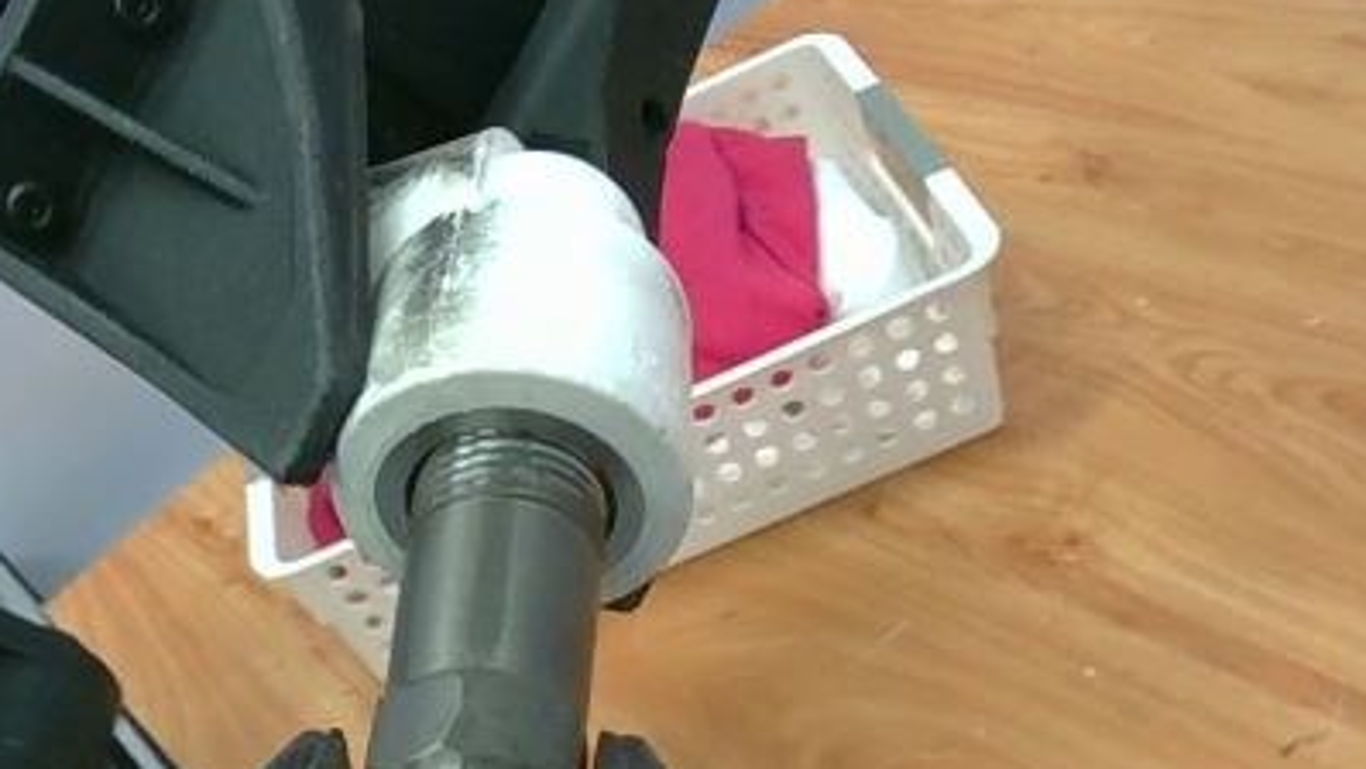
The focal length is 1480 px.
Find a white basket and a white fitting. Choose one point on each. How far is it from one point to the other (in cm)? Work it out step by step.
White basket: at (873, 389), depth ≈ 53.4 cm
White fitting: at (530, 303), depth ≈ 14.9 cm
Gap across the image ≈ 13.0 cm
Depth gap = 53.4 − 14.9 = 38.5 cm
Straight-line distance = √(gap across the image² + depth gap²) = √(13.0² + 38.5²) = 40.6 cm
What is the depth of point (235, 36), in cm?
18.3
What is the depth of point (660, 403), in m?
0.15
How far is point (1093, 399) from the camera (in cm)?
55.4
